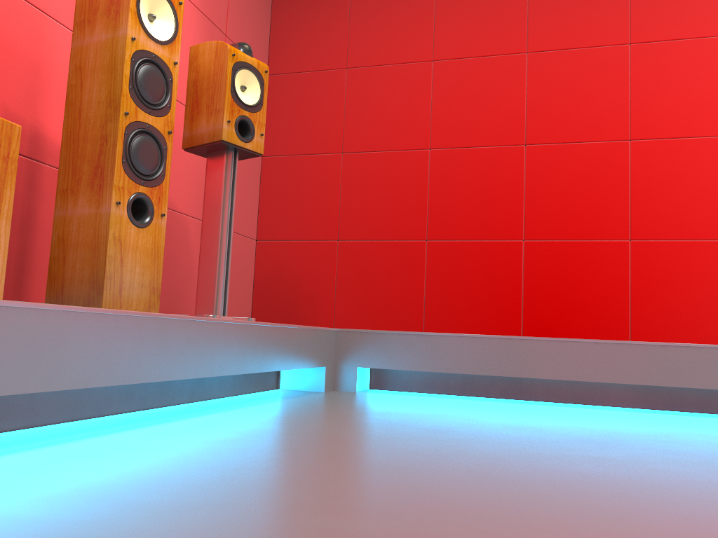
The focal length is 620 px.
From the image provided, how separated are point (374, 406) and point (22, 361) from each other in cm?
119

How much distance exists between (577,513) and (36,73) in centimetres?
207

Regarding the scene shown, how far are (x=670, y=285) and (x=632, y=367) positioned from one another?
920 mm

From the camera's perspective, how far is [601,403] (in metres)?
2.41

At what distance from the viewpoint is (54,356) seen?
1.10m

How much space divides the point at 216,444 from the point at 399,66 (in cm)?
275

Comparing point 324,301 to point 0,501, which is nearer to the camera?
point 0,501

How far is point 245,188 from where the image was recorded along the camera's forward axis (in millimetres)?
3461

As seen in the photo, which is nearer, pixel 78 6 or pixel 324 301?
pixel 78 6

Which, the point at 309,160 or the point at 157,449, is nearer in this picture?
the point at 157,449

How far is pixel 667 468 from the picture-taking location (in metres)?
1.18

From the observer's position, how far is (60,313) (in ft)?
3.66

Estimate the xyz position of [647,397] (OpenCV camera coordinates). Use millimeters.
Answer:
(1100, 491, 2371)

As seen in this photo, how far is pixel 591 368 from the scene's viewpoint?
226cm

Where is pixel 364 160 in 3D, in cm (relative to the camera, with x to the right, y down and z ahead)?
(3, -61, 346)

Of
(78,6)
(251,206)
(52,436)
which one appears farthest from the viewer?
(251,206)

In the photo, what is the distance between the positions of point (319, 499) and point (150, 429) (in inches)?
25.4

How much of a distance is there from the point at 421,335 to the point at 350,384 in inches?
13.8

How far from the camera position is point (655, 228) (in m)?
2.99

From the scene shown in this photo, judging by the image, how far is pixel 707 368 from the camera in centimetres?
215

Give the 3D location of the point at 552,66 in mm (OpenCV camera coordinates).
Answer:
(1005, -1048, 3223)

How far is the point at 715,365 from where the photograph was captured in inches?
84.3

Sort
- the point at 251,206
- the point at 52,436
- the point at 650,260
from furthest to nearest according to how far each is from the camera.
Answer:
the point at 251,206 > the point at 650,260 > the point at 52,436
